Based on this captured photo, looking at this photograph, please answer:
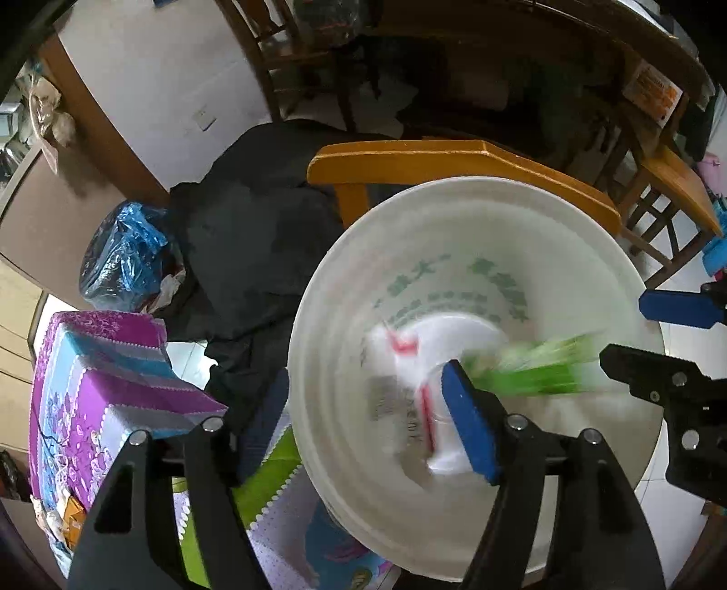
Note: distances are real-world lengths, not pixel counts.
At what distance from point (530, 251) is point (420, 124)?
77.9cm

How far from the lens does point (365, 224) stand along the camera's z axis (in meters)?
0.16

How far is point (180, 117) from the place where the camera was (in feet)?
2.23

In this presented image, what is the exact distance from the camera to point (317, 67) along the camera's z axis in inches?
39.77

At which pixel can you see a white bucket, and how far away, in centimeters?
(346,272), 17.7 centimeters

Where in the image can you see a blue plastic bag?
(123, 259)

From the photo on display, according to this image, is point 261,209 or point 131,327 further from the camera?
point 261,209

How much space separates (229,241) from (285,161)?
33.7 centimetres

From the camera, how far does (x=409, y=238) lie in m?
0.20

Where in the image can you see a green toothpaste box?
[541, 368]

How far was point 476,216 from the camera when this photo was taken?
0.642ft

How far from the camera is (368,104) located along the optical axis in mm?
1145

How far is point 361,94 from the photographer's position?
119.9 cm

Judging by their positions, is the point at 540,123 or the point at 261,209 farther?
the point at 540,123

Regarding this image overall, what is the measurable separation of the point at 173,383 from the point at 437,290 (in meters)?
0.43

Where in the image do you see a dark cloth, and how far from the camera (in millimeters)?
[255,254], 630 millimeters

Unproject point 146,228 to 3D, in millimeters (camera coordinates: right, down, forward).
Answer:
(-625, -205, 589)

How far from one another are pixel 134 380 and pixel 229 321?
407 mm

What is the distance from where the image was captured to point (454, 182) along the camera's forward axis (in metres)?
0.17

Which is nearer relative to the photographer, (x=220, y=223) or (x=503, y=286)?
(x=503, y=286)

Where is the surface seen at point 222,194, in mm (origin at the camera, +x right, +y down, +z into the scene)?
(-434, -318, 718)
